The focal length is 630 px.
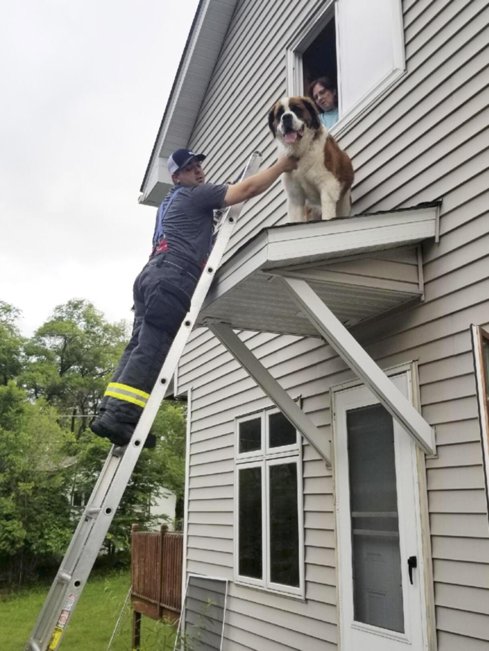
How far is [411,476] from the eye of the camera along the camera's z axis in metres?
3.76

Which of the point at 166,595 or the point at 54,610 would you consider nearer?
the point at 54,610

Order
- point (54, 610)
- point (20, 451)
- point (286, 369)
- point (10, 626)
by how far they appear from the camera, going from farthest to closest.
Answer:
point (20, 451) → point (10, 626) → point (286, 369) → point (54, 610)

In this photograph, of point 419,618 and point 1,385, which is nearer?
point 419,618

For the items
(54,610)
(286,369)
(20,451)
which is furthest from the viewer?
(20,451)

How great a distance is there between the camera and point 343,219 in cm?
359

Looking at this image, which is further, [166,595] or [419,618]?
[166,595]

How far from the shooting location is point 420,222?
385 centimetres

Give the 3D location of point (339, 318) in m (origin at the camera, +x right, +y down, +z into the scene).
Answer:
(0.68, -0.05, 4.50)

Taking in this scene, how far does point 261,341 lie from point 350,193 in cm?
195

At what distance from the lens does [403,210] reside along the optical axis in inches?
149

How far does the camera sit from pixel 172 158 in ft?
13.9

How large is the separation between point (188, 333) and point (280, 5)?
183 inches

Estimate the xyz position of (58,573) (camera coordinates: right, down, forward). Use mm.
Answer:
(-810, 1084, 2764)

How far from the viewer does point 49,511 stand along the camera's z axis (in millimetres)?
20609

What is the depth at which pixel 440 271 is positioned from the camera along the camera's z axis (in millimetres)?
3840

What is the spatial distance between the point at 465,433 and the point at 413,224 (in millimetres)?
1266

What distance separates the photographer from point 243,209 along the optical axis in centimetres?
683

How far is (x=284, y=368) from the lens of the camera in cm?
560

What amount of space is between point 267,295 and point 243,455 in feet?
8.74

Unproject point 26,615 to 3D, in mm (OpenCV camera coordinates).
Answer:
(-5192, 6929, 15117)

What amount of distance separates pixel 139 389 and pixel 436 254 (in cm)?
199

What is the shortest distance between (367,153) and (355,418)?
196 centimetres
